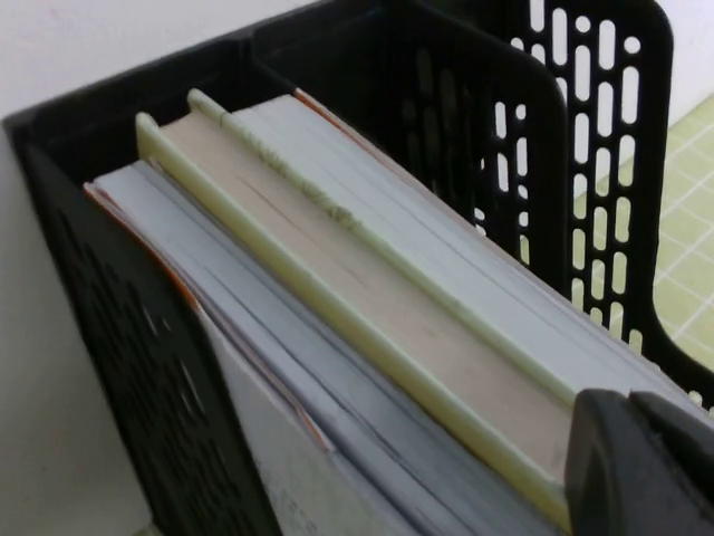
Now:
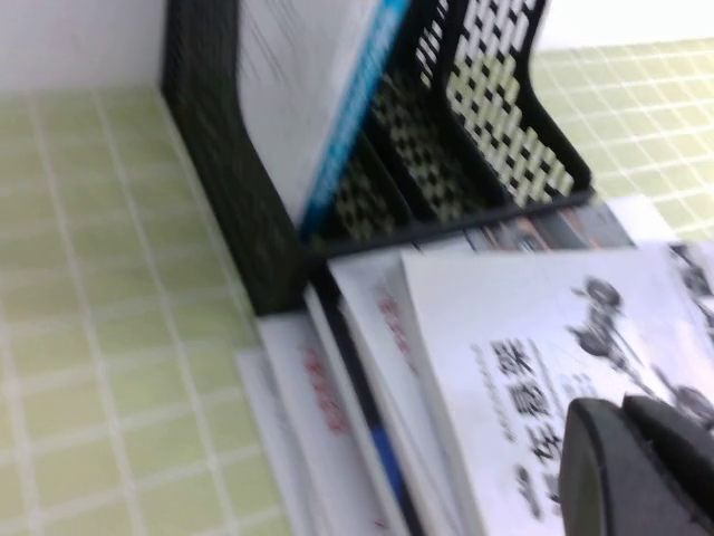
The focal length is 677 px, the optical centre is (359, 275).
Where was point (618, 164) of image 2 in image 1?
out of view
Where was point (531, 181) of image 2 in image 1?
hidden
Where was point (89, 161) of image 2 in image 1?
out of view
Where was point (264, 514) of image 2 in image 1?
out of view
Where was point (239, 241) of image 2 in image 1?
out of view
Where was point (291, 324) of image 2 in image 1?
out of view
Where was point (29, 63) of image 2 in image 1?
out of view
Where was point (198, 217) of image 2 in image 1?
out of view
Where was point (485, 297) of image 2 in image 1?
out of view
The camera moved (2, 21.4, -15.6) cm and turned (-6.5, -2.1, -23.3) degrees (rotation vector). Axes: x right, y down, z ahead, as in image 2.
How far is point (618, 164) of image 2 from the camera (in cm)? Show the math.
Same point in image 1: out of view, so can't triangulate
Estimated depth ≈ 73.3 cm
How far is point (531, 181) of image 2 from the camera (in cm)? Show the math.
Same point in image 1: hidden, so can't triangulate
Estimated depth ≈ 57.0 cm
